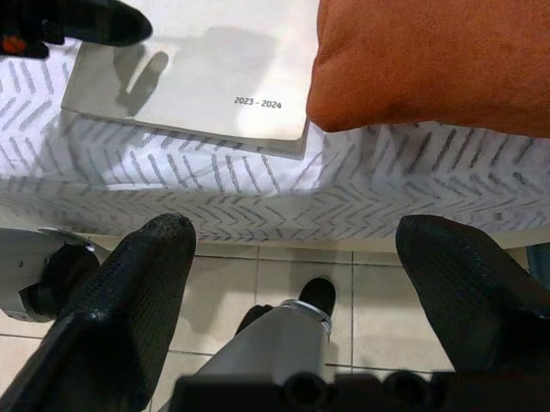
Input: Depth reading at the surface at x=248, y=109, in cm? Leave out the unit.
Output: 26.9
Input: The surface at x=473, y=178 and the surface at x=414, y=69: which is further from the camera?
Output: surface at x=473, y=178
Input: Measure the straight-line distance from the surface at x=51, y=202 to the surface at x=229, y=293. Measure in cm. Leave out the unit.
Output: 40.7
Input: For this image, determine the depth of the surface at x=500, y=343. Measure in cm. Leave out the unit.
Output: 6.2
